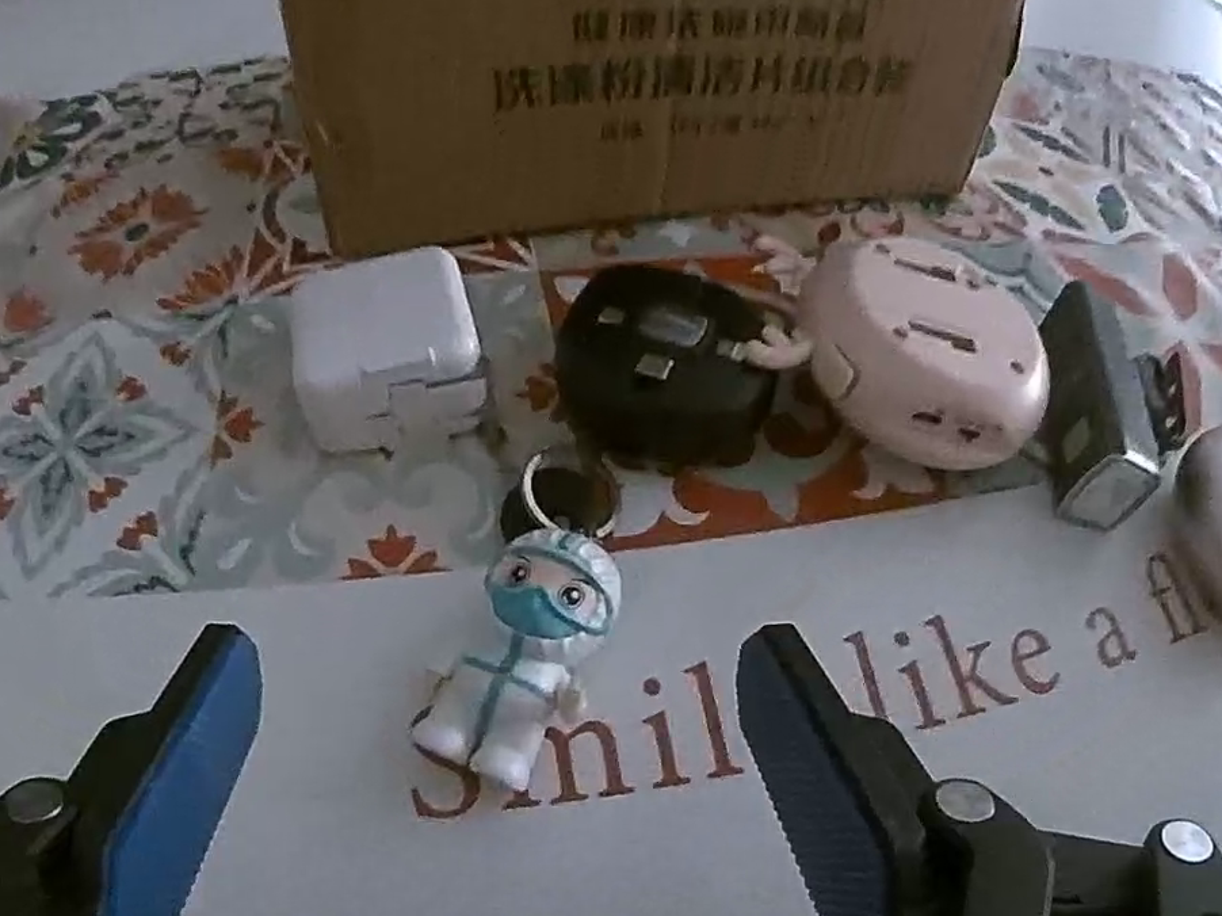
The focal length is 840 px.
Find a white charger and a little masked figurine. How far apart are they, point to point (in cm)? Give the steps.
White charger: pixel (389, 361), depth ~ 18.5 cm
Little masked figurine: pixel (556, 587), depth ~ 15.1 cm
Gap across the image ~ 5.6 cm
Depth gap = 18.5 - 15.1 = 3.4 cm
Total distance = sqrt(gap across the image**2 + depth gap**2) = sqrt(5.6**2 + 3.4**2) = 6.6 cm
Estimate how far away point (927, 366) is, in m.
0.169
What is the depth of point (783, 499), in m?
0.191
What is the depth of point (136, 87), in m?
0.364
